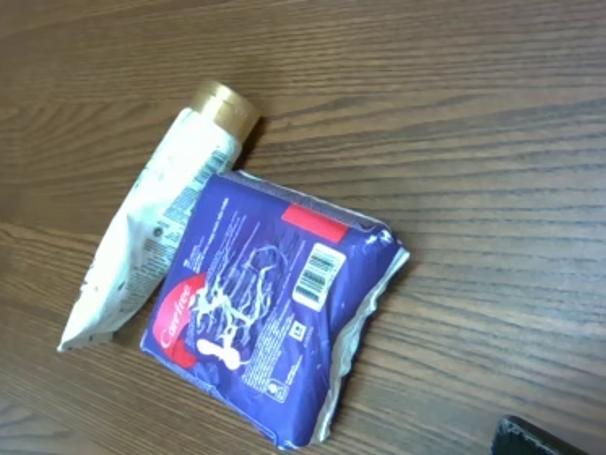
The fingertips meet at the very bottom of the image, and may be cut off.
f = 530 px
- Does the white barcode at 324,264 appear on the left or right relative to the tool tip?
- right
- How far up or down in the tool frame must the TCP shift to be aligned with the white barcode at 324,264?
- down by 51 mm
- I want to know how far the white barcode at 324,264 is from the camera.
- 278 mm
